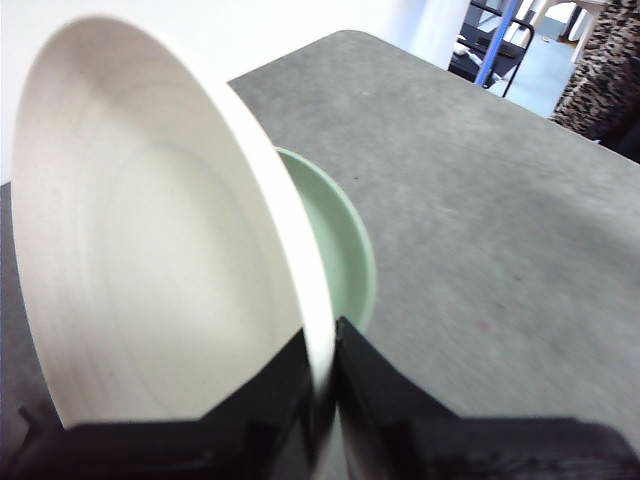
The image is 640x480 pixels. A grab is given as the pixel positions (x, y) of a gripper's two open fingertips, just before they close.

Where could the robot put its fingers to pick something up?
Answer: [[10, 444], [53, 412]]

